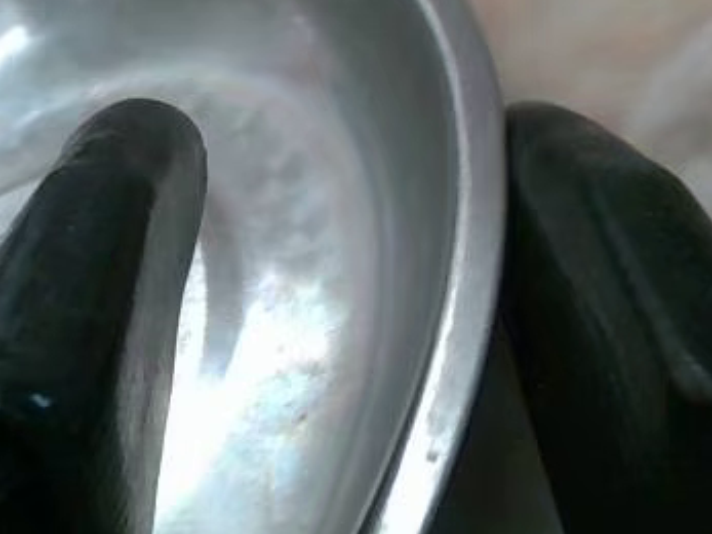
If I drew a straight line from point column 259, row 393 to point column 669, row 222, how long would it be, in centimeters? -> Close to 7.1 centimeters.
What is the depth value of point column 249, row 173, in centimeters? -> Looks like 15.1 centimeters.
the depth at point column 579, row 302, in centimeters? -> About 7.0 centimeters.
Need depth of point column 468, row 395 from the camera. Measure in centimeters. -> It's 7.3 centimeters away.
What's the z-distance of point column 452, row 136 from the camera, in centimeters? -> That's 9.4 centimeters.
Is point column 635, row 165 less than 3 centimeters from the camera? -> No
